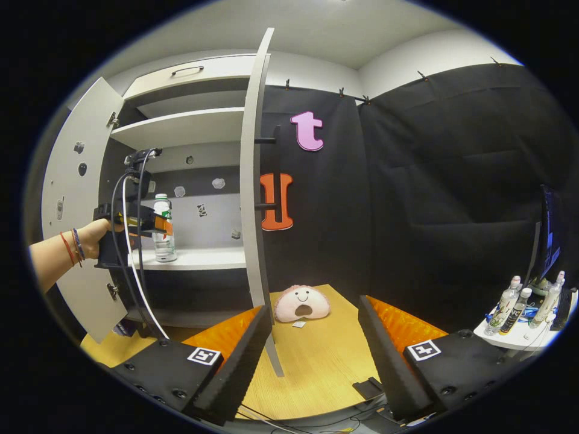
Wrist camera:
**I'm wondering how far the spot at (326,206) is from the spot at (409,287).
(a) 150cm
(b) 50cm
(c) 72cm
(d) 104cm**
c

**Please compare the spot at (186,174) and the spot at (409,287) and say which is nearer to the camera.
(a) the spot at (409,287)
(b) the spot at (186,174)**
b

**Judging from the image, how far is the spot at (377,132) from the spot at (186,174)?
(a) 56cm
(b) 108cm**
b

**From where this photo was taken, how far away is the spot at (230,307)?
(a) 9cm
(b) 32cm
(c) 17cm
(d) 62cm**
d

**Can you tell how far the spot at (326,206) is from the camera?
(a) 101cm
(b) 192cm
(c) 53cm**
a

**Any idea how far the spot at (268,94) is from the spot at (271,346)?
(a) 126cm
(b) 826cm
(c) 441cm
(d) 236cm**
a

**what's the gap in depth from the spot at (271,346) to the spot at (377,132)
(a) 35cm
(b) 74cm
(c) 51cm
(d) 107cm**
b

